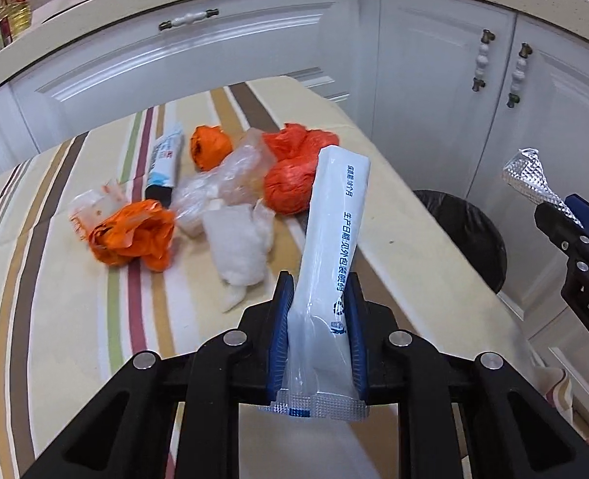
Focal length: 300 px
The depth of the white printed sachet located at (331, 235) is 115 mm.
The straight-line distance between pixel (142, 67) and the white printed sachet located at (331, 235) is 561 mm.
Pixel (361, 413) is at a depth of 84 mm.
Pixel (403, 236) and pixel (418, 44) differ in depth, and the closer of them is pixel (403, 236).
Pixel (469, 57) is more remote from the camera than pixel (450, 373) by 331 mm.
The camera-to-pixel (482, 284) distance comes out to 173 mm.
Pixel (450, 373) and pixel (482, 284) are 136 mm apart.
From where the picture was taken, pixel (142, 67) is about 454 mm away.
